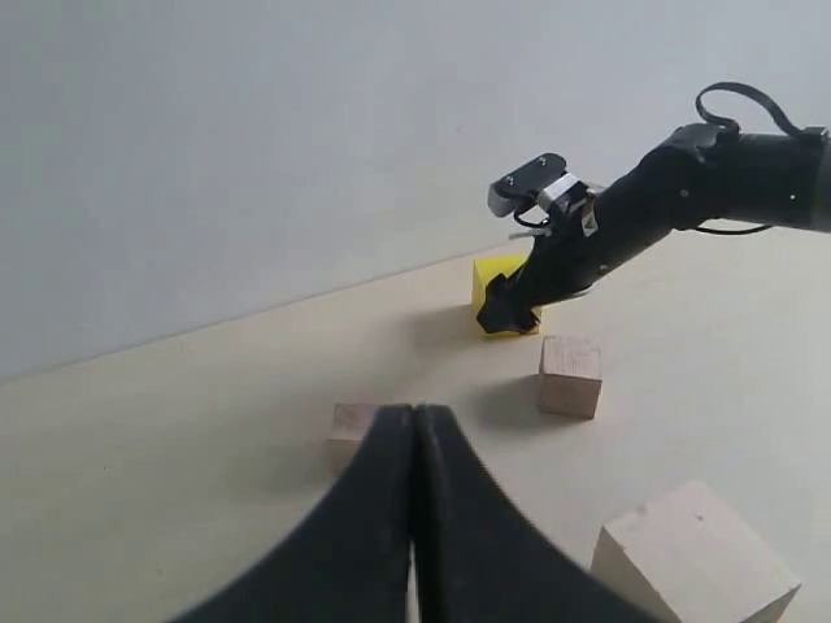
- the medium-small cube at (573, 375) grasp width: 5 cm
- range to the tiny cube at (349, 428): 51 cm
- farthest of the medium-small cube at (573, 375) and the large cube at (694, 566): the medium-small cube
